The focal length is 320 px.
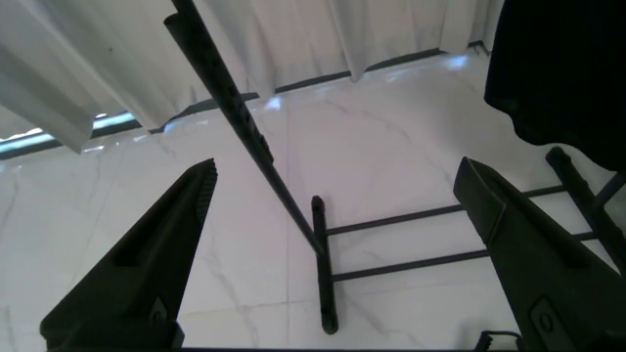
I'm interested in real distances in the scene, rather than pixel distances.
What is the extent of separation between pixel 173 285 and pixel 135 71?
1407 millimetres

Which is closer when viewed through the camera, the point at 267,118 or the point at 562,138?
the point at 562,138

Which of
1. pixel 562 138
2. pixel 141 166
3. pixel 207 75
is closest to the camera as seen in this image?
pixel 207 75

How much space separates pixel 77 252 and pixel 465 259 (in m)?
1.305

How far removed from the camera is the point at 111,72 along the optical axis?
1236mm

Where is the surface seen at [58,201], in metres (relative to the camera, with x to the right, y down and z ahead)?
(-1.083, 0.101, 1.347)

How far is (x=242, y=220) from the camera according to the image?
106.7 cm

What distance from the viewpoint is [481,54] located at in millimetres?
1228

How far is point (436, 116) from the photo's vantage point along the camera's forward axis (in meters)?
1.116

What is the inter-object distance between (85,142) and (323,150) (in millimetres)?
1174

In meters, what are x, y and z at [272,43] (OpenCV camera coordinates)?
(-0.155, -0.536, 1.261)

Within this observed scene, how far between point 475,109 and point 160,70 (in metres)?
1.238

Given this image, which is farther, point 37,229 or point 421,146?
point 37,229

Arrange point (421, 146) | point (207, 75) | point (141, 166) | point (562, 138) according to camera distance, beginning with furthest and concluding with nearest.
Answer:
point (141, 166), point (421, 146), point (562, 138), point (207, 75)

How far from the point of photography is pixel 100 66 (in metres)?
1.200

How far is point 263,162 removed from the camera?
21.74 inches

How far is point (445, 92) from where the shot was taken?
1173 millimetres

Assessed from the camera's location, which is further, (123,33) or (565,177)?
(123,33)

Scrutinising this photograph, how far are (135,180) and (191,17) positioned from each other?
112.9cm

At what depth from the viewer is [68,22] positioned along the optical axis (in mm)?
1093

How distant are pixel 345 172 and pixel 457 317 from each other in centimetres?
52.8

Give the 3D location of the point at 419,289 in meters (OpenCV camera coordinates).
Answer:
(0.275, 0.286, 0.811)

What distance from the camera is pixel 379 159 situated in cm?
107.4
